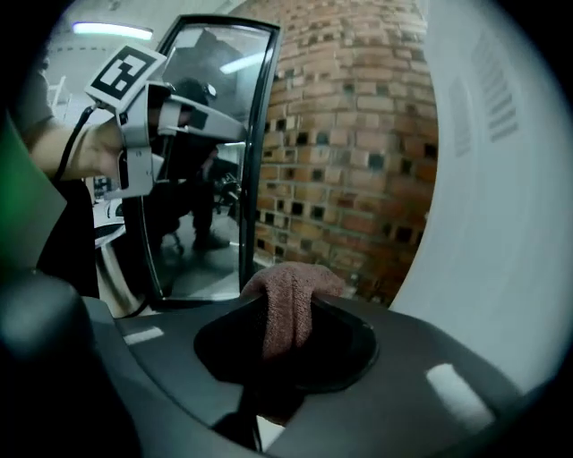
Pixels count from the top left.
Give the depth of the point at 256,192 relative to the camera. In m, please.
0.350 meters
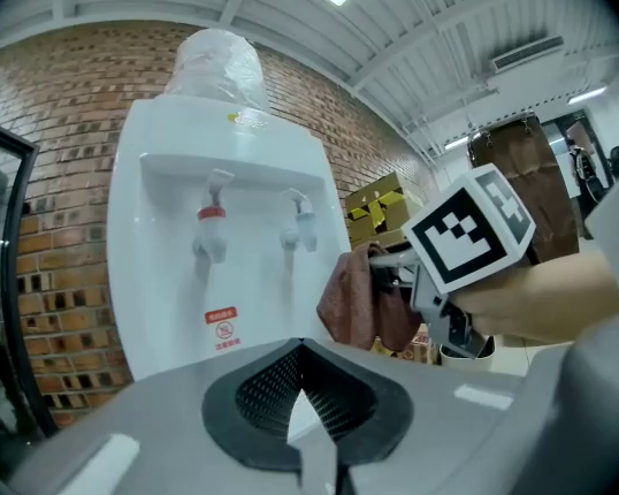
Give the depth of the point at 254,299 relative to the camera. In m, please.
0.190 meters
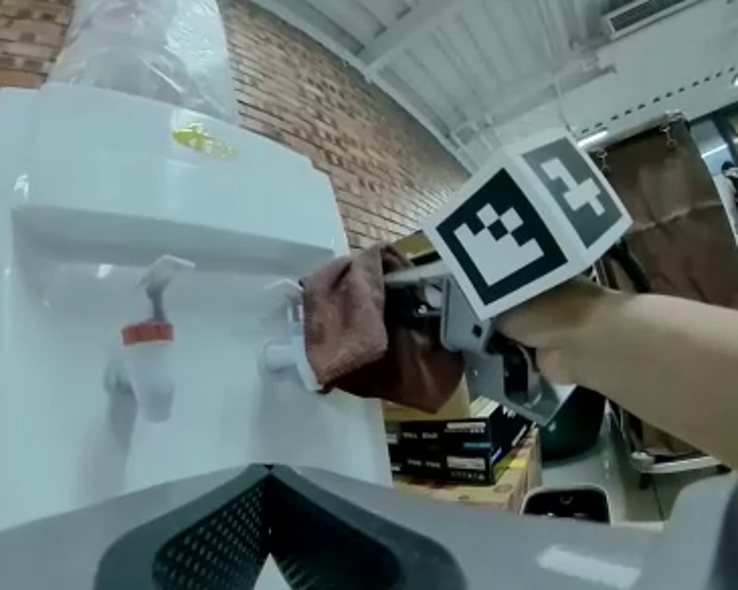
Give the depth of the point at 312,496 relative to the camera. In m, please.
0.077 meters
